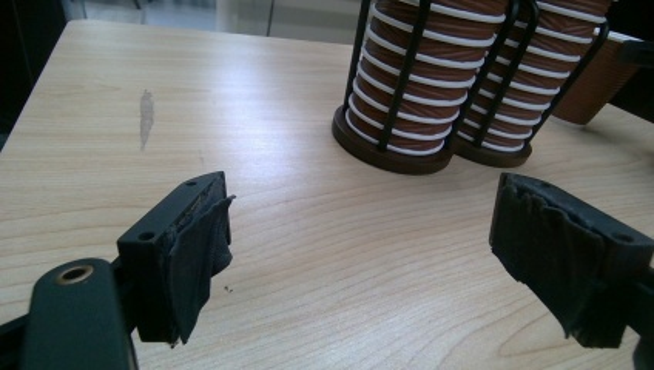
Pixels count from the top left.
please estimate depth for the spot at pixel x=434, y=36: 0.204m
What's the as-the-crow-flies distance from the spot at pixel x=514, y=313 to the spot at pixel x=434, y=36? 0.164m
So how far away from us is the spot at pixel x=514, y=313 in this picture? 0.172m
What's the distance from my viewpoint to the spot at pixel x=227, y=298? 0.148m
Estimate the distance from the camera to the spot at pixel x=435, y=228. 0.214m
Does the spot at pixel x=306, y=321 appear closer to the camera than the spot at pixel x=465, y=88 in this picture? Yes
